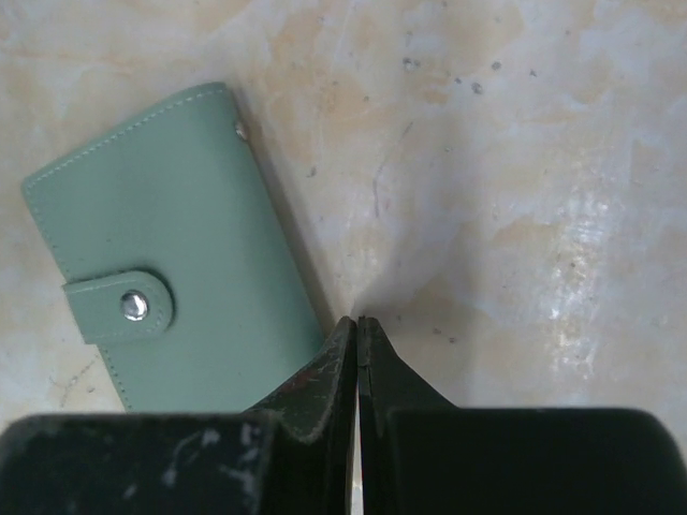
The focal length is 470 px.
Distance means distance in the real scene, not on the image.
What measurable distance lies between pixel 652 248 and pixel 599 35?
0.060 meters

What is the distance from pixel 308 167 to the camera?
14.8 cm

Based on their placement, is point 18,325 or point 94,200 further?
point 18,325

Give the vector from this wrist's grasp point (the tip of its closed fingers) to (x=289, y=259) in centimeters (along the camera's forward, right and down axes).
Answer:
(0.1, -2.3, -2.1)

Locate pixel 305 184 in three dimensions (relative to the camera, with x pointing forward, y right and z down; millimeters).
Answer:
(149, -12, -23)

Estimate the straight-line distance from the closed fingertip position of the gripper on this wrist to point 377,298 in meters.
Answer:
0.010

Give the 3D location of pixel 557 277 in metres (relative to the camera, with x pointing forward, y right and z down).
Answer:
(0.134, 0.064, 0.006)

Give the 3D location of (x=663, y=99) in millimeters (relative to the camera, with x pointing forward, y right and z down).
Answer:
(118, 86, -42)

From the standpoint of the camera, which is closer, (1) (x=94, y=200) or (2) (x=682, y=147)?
(2) (x=682, y=147)

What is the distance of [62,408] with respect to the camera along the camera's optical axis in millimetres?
196

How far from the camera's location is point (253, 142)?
0.151 m

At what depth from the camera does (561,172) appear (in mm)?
128

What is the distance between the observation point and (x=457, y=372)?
148 mm

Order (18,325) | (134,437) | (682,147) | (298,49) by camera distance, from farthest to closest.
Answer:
(18,325), (298,49), (682,147), (134,437)

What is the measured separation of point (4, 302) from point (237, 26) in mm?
144

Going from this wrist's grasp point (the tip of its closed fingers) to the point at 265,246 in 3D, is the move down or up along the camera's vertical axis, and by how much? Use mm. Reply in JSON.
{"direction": "up", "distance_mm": 25}

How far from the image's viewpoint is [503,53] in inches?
4.97

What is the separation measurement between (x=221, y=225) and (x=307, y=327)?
0.042 metres

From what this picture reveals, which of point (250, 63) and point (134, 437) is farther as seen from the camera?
point (250, 63)

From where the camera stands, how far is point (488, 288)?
140 millimetres

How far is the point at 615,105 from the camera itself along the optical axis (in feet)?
0.398

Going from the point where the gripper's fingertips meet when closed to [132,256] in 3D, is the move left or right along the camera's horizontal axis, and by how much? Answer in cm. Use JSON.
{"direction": "left", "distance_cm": 7.2}

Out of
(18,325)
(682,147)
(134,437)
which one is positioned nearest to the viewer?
(134,437)

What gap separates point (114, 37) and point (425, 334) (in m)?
0.141

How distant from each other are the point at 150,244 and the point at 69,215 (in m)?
0.030

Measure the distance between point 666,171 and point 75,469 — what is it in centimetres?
14.4

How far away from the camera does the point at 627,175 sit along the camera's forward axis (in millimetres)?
124
